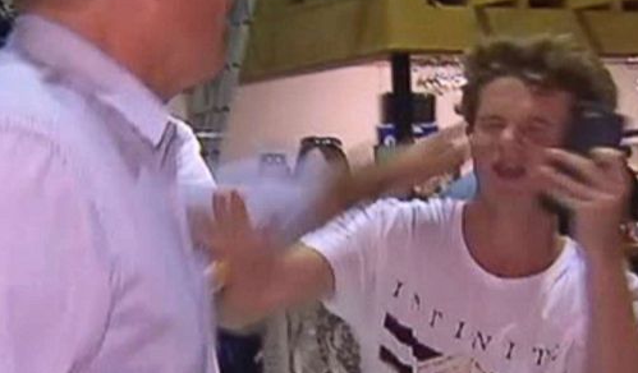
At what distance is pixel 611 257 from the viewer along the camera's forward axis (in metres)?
1.94

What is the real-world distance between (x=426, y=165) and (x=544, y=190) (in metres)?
0.25

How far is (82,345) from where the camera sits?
1228 millimetres

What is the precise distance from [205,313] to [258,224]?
2.25ft

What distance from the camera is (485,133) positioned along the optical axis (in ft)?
7.23

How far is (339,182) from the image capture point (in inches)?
90.6

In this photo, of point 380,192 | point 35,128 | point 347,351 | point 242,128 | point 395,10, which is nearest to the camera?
point 35,128

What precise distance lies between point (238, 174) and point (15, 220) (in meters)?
1.50

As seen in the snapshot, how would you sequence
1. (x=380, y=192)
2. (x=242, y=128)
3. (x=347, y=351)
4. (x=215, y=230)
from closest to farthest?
(x=215, y=230) → (x=380, y=192) → (x=347, y=351) → (x=242, y=128)

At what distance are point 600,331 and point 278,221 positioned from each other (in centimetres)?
50

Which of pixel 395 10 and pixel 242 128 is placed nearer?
pixel 395 10

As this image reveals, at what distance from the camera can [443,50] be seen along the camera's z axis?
315 inches

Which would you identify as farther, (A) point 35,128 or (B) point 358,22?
(B) point 358,22

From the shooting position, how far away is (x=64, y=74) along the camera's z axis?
1373 mm

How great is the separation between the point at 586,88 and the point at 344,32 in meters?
6.34

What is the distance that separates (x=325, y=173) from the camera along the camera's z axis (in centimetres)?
235

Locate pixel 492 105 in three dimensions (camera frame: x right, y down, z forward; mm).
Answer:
(243, -113, 2200)

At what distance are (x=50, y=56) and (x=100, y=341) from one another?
275 mm

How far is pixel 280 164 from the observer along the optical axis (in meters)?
2.75

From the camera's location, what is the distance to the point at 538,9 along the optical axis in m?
8.49

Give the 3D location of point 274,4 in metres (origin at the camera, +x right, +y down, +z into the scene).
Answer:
(-0.27, -1.12, 9.75)

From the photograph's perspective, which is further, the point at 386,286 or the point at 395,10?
the point at 395,10

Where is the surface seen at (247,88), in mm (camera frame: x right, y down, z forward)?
(-441, -603, 9785)
